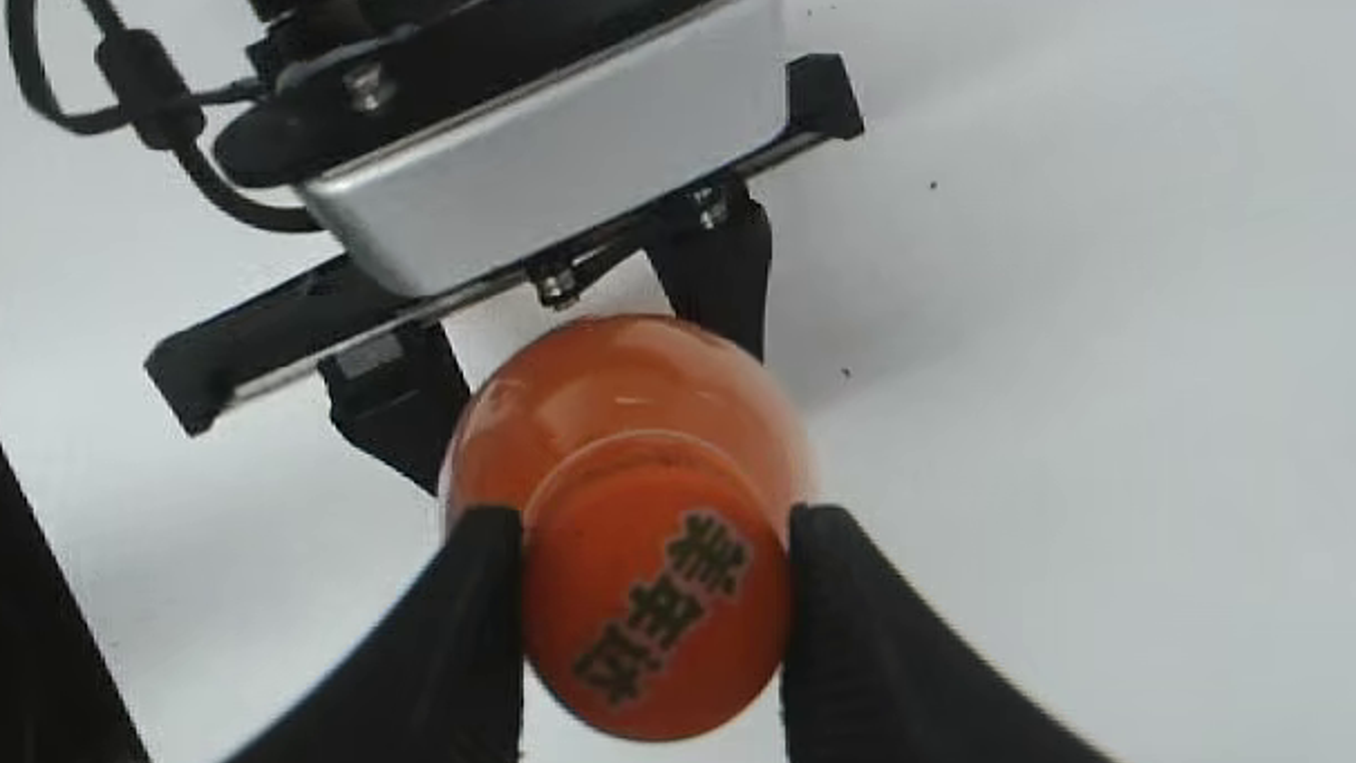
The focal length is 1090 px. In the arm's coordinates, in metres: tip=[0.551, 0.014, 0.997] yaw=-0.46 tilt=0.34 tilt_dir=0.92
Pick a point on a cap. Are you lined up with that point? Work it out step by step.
Cap: at (654, 614)
Going straight down, the gripper lands at: (659, 593)
Offset right in the picture ≈ -0.001 m
Offset up in the picture ≈ 0.002 m
Picture right, in the arm's axes = (cos(yaw), sin(yaw)) = (cos(-0.46), sin(-0.46)) = (0.896, -0.444)
Picture up, in the arm's axes = (-sin(yaw), cos(yaw)) = (0.444, 0.896)
Move = offset right × picture right + offset up × picture up = -0.001 × (0.896, -0.444) + 0.002 × (0.444, 0.896) = (0.000, 0.002) m
New position = tip + move = (0.551, 0.014) + (0.000, 0.002) = (0.551, 0.016) m
Distance to move = √(0.000² + 0.002²) = 0.002 m
Lined up (within 0.02 m)? 0.002 < 0.02, so yes
